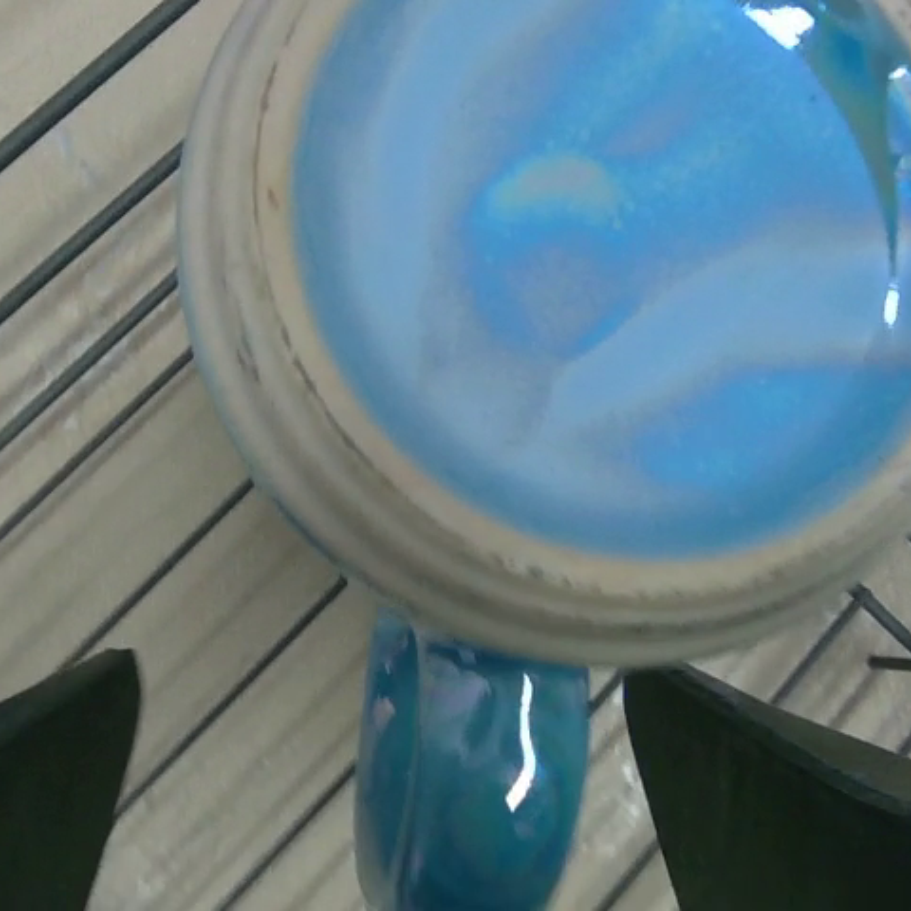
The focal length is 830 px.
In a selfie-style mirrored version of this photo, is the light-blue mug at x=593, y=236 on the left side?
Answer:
yes
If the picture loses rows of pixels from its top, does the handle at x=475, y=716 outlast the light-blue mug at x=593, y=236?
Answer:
yes
